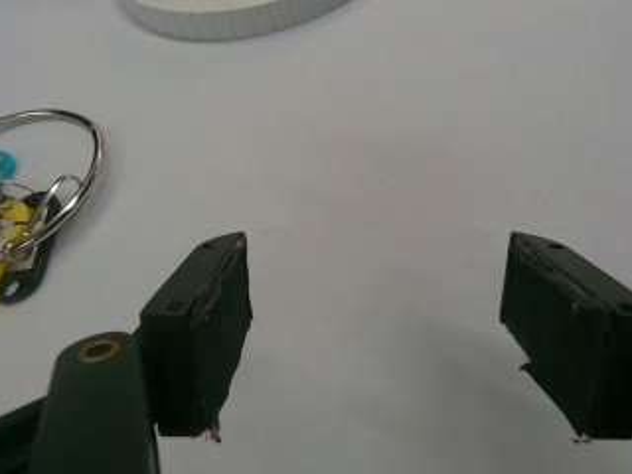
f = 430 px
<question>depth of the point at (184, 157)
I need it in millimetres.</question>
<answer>185 mm</answer>
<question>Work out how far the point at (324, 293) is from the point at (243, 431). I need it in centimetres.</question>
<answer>4.8 cm</answer>
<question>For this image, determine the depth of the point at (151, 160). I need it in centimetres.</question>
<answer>18.7 cm</answer>
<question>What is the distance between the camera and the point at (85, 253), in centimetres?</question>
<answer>16.8 cm</answer>
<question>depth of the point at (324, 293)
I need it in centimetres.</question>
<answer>14.4 cm</answer>
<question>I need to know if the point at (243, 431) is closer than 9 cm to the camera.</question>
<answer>no</answer>
